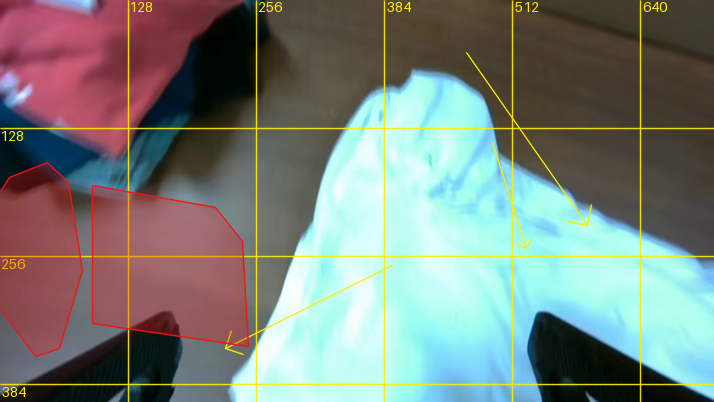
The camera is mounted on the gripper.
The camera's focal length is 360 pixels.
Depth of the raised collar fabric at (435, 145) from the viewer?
13.6 inches.

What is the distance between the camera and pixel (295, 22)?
15.0 inches.

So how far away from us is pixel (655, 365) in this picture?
13.8 inches.

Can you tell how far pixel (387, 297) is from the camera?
13.6 inches.

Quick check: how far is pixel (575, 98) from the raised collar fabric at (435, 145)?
6.9 inches.

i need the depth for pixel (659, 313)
14.2 inches.

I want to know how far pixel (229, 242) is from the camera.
13.5 inches.

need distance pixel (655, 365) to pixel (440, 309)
8.7 inches.

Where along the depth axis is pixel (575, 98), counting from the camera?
15.3 inches.

